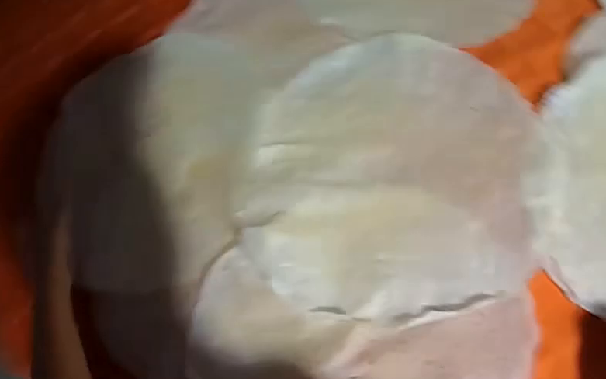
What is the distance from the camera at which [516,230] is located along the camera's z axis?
1.592 ft

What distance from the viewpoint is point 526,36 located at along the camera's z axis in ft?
1.882

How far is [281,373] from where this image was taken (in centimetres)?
47.1

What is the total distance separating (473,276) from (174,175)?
369 millimetres

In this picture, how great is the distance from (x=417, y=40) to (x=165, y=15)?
385 millimetres

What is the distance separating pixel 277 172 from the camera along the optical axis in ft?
1.837

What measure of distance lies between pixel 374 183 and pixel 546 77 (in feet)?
0.873

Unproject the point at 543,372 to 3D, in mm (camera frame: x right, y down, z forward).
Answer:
(247, 190, 424)

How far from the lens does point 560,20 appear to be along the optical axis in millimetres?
580

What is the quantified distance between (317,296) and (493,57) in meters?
0.374

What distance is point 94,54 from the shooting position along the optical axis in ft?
2.264

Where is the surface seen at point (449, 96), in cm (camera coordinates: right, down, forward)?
(17.7, -11.5, 55.6)

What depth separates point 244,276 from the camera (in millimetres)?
513

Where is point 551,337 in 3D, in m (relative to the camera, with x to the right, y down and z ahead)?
(0.259, 0.154, 0.433)

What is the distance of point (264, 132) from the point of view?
583mm

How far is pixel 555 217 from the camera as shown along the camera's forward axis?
484mm
